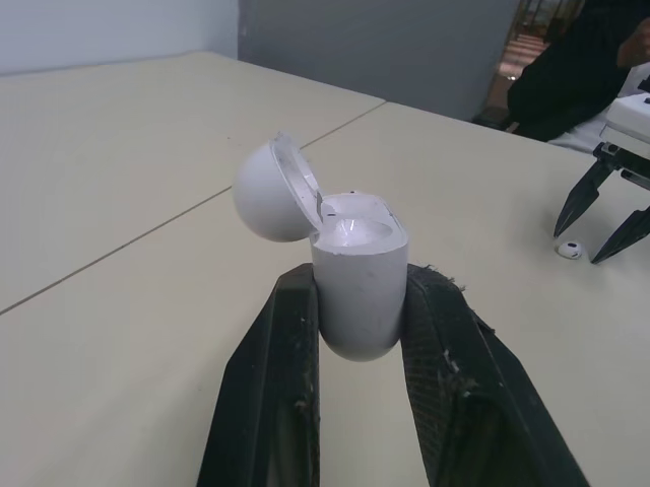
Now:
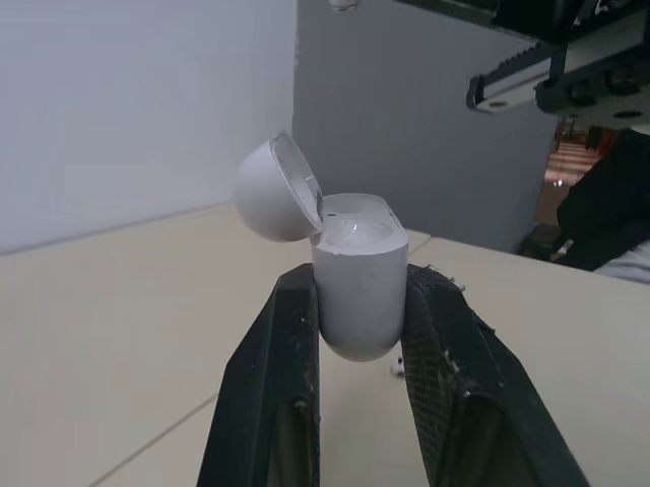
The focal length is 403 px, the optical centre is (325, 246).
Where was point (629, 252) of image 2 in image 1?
[566, 133]
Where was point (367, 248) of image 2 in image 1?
moved
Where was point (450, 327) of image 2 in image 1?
on the gripper
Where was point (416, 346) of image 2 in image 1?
on the gripper
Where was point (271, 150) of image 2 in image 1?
moved
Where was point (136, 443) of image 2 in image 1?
[99, 251]
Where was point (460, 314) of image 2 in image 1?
on the gripper
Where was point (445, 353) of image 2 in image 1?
on the gripper
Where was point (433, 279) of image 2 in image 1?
on the gripper
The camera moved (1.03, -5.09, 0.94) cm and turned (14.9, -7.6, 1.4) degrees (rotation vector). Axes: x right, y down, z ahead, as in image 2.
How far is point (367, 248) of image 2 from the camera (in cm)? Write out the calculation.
Match in image 1: it moved, so can't triangulate
Depth ~ 7.7 cm
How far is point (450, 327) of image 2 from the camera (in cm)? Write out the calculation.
Match in image 1: it moves with the camera, so can't triangulate
Depth ~ 6.8 cm
